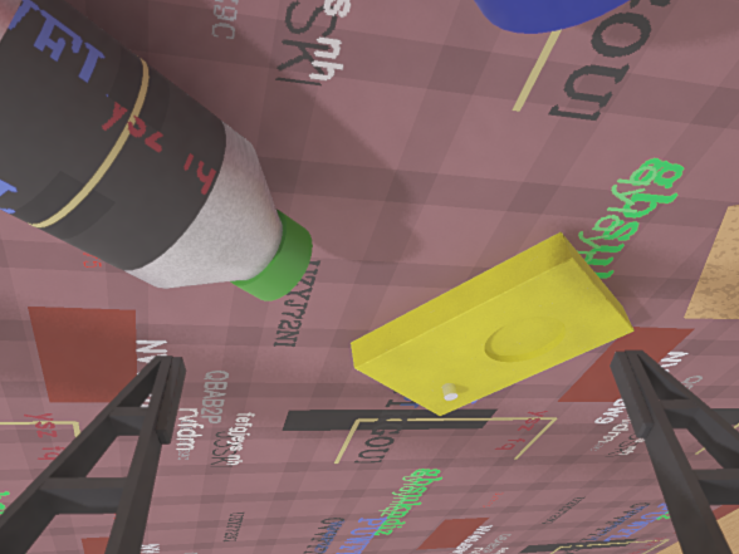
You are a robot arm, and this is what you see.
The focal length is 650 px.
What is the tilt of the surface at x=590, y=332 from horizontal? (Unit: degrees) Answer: 0°
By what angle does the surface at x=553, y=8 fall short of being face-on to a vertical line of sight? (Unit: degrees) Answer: 30°
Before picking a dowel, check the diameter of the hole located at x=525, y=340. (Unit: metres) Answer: 0.04 m
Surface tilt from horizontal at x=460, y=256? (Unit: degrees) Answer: 0°
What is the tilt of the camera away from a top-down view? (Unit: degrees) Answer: 52°
